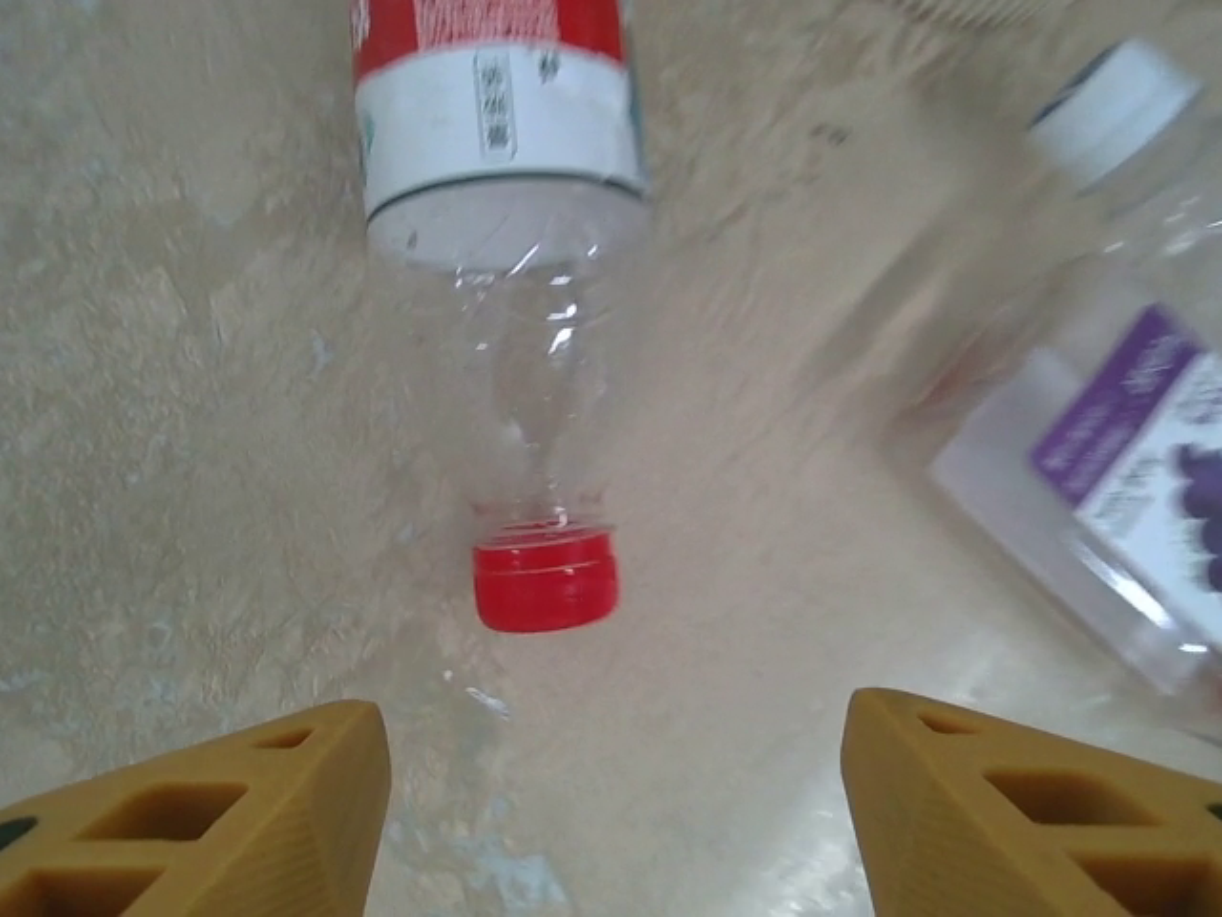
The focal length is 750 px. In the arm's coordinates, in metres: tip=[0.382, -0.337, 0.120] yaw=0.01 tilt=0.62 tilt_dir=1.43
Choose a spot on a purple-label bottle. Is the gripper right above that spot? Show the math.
Purple-label bottle: pixel (1125, 478)
Going straight down, the gripper lands at: (567, 649)
Error right in the picture ≈ 0.122 m
Error up in the picture ≈ 0.041 m
Picture right, in the arm's axes = (cos(yaw), sin(yaw)) = (cos(0.01), sin(0.01)) = (1.000, 0.010)
Picture up, in the arm's axes = (-sin(yaw), cos(yaw)) = (-0.010, 1.000)
Move = error right · picture right + error up · picture up = 0.122 · (1.000, 0.010) + 0.041 · (-0.010, 1.000) = (0.122, 0.042) m
New position = tip + move = (0.382, -0.337) + (0.122, 0.042) = (0.504, -0.295) m
Distance to move = √(0.122² + 0.042²) = 0.129 m
Lined up (within 0.02 m)? 0.129 ≥ 0.02, so no
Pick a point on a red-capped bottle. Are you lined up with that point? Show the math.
Red-capped bottle: pixel (512, 287)
Going straight down, the gripper lands at: (567, 649)
Error right in the picture ≈ -0.015 m
Error up in the picture ≈ 0.076 m
Picture right, in the arm's axes = (cos(yaw), sin(yaw)) = (cos(0.01), sin(0.01)) = (1.000, 0.010)
Picture up, in the arm's axes = (-sin(yaw), cos(yaw)) = (-0.010, 1.000)
Move = error right · picture right + error up · picture up = -0.015 · (1.000, 0.010) + 0.076 · (-0.010, 1.000) = (-0.016, 0.076) m
New position = tip + move = (0.382, -0.337) + (-0.016, 0.076) = (0.366, -0.261) m
Distance to move = √((-0.016)² + 0.076²) = 0.078 m
Lined up (within 0.02 m)? 0.078 ≥ 0.02, so no
